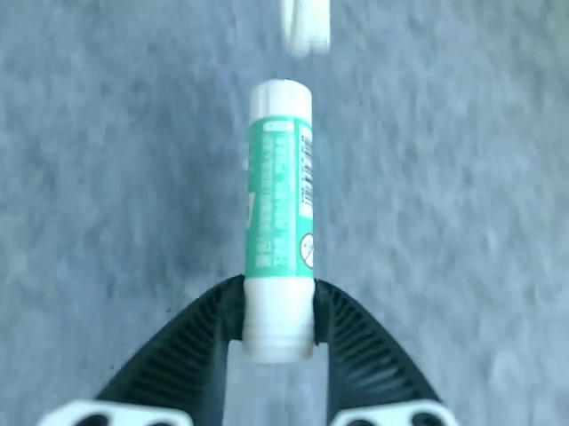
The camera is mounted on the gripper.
Q1. how long the green-and-white glue stick is? A rough figure will do. Don't use digits.
A1. three inches

Q2. Where along the depth axis is the green-and-white glue stick, counting from the camera? A rough figure will do. Don't use digits.
A2. four inches

